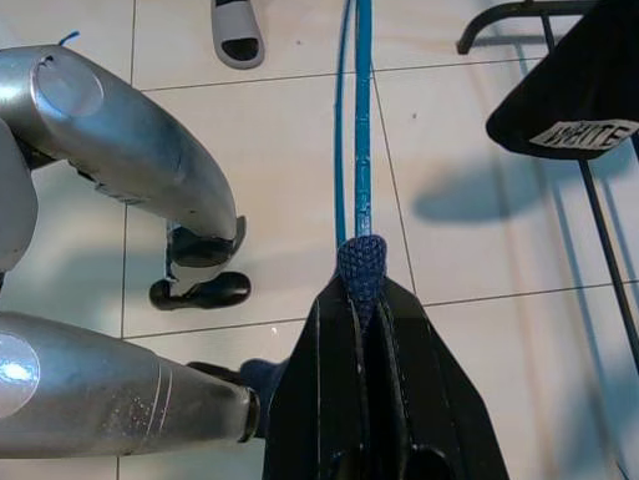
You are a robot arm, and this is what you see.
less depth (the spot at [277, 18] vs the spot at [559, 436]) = spot at [559, 436]
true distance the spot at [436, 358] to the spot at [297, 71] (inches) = 38.0
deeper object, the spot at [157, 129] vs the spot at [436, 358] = spot at [157, 129]
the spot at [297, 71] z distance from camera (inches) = 38.5
